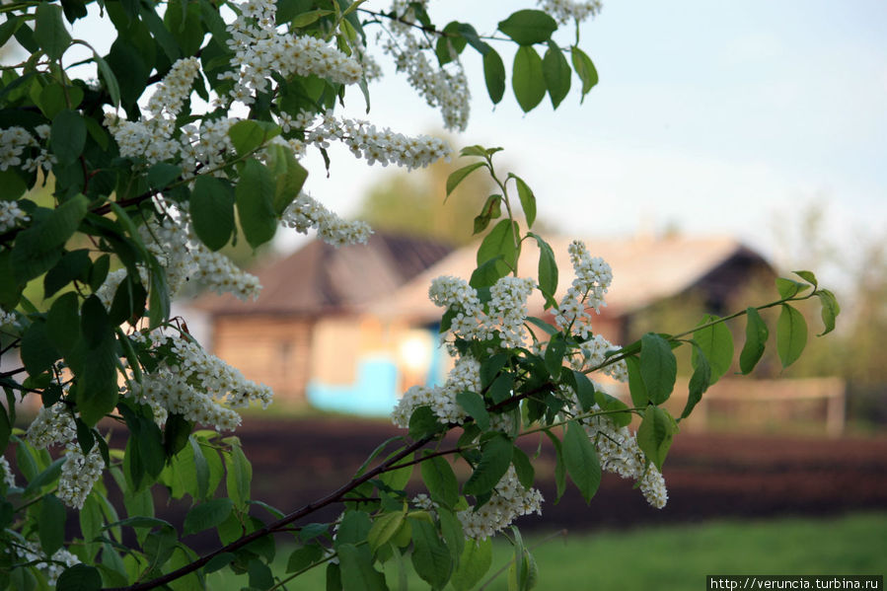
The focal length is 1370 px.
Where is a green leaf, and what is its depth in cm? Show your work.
Location: (257, 202)
Edge pixels: (253, 158), (258, 246)
Apparent size = √((258 − 253)² + (246 − 158)²) = 88 px
Actual size ≈ 6.8 cm
Depth = focal length × actual size / apparent size = 1370 × 6.8 / 88 = 105.9 cm
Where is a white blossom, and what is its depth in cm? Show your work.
Location: (196, 385)
Edge pixels: (133, 337), (265, 406)
Apparent size = √((265 − 133)² + (406 − 337)²) = 149 px
Actual size ≈ 11.7 cm
Depth = focal length × actual size / apparent size = 1370 × 11.7 / 149 = 107.6 cm
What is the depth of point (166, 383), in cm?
107.1
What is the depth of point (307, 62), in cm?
106.4
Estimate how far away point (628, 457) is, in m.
1.08
